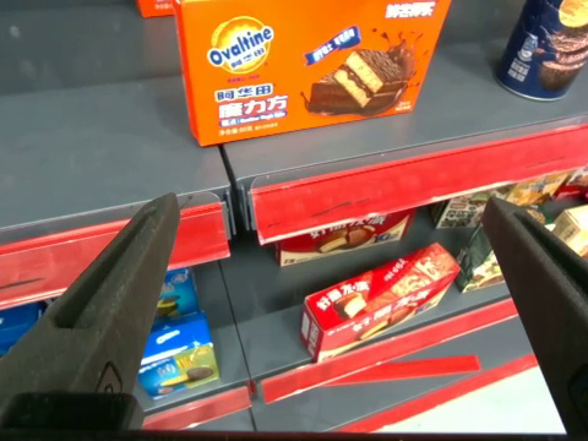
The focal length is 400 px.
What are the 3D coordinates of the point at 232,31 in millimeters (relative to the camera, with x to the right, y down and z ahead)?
(-34, -105, 222)

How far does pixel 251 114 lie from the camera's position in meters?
0.269

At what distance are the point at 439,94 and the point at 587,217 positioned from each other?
46.9 centimetres

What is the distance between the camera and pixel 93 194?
25.2 centimetres

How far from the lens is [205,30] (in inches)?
8.53

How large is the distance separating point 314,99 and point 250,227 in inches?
3.87

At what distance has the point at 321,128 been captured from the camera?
0.975 feet

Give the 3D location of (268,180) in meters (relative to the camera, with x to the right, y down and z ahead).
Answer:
(-0.016, -0.026, 0.266)

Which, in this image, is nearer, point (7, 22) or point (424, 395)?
point (7, 22)

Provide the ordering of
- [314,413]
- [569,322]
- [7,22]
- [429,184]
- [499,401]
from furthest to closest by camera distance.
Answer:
[499,401] → [314,413] → [7,22] → [429,184] → [569,322]

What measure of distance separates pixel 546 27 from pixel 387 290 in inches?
14.03

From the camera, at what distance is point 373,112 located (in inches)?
11.85

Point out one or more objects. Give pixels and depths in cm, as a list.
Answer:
- orange box [308, 61]: 25.2 cm
- red box [382, 300]: 53.9 cm

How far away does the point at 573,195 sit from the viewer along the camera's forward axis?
77.8 cm

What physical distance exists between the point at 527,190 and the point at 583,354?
2.451ft

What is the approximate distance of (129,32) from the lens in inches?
14.68

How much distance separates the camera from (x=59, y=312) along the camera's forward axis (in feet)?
0.259
